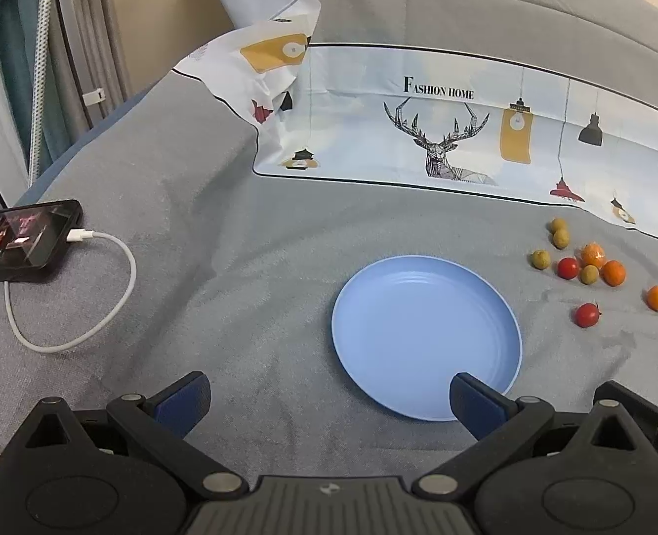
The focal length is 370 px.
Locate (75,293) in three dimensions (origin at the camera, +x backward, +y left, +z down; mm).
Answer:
(-216, 180, 16)

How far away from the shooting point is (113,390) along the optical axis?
232mm

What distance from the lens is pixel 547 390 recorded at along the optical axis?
0.317 m

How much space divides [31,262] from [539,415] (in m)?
0.293

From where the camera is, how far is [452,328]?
36.6 cm

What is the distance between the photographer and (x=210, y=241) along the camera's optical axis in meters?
0.404

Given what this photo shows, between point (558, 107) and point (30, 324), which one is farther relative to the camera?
point (558, 107)

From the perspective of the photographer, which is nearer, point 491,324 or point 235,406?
point 235,406

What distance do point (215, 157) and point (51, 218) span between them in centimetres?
21.3

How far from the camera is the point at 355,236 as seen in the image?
461 millimetres

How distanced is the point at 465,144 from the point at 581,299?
346 millimetres

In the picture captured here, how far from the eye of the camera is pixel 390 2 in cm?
48.9

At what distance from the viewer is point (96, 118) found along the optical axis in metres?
0.630

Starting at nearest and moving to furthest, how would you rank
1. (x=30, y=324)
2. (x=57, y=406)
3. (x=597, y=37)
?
(x=57, y=406) < (x=30, y=324) < (x=597, y=37)

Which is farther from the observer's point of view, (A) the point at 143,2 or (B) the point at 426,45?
(A) the point at 143,2

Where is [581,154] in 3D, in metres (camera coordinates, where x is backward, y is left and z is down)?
(-0.564, -0.484, -0.227)

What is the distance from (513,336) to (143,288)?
354mm

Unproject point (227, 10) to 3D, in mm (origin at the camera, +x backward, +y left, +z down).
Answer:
(-502, 173, -445)

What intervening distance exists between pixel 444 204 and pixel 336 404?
1.104ft

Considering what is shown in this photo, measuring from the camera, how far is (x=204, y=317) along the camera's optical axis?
363mm

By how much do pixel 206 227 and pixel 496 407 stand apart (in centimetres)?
35.9

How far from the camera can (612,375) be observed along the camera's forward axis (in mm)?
314

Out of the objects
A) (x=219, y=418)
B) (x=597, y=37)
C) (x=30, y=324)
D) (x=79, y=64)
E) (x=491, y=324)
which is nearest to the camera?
(x=30, y=324)
